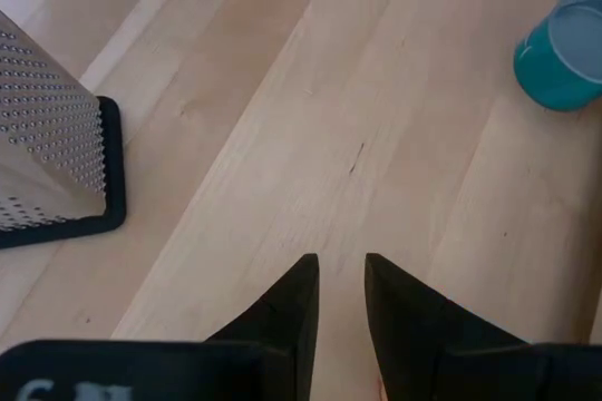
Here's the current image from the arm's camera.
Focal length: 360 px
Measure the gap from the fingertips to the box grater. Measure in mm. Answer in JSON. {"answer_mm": 123}
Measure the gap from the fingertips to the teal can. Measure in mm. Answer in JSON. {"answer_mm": 225}
